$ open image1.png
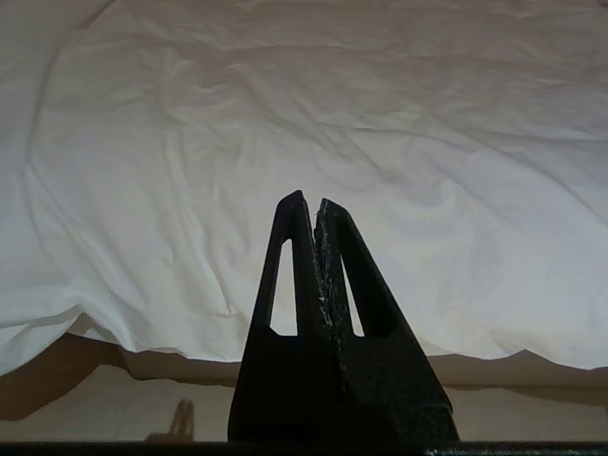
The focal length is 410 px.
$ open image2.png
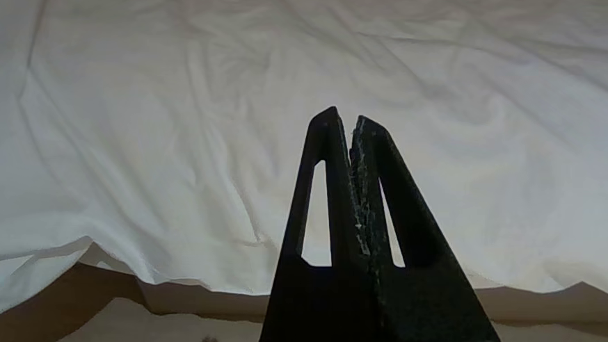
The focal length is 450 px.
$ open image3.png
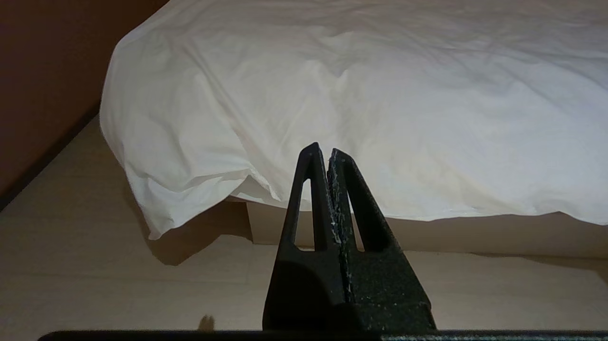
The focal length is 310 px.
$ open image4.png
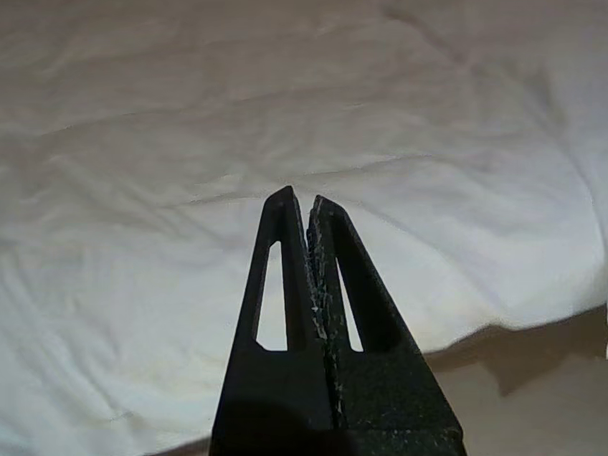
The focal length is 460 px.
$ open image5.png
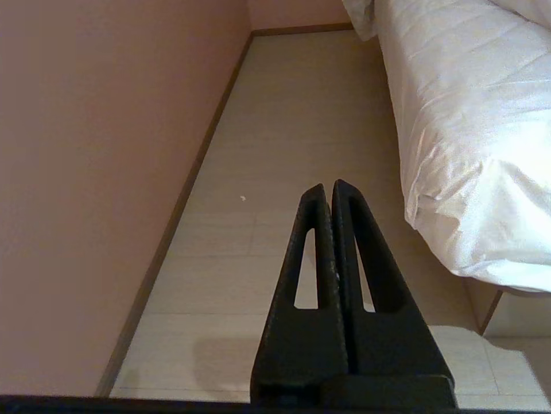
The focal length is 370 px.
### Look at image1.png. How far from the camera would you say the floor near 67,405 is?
Roughly 79.4 cm.

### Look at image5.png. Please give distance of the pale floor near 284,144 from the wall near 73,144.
80.0 cm

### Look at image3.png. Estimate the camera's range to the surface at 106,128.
Approximately 58.2 cm.

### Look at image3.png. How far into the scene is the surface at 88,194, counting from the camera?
Around 102.8 cm.

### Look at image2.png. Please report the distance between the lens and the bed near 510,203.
Estimated at 45.4 cm.

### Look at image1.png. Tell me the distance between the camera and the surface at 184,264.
Somewhere near 46.2 cm.

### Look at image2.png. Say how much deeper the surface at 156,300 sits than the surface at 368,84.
Close to 38.9 cm.

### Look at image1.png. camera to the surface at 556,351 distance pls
Maybe 53.3 cm.

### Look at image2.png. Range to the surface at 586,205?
It's 44.8 cm away.

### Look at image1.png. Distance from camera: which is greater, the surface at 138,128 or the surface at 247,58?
The surface at 247,58 is further away.

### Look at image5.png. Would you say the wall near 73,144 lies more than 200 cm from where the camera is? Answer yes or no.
No.

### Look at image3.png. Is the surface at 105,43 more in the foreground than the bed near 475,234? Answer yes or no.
No.

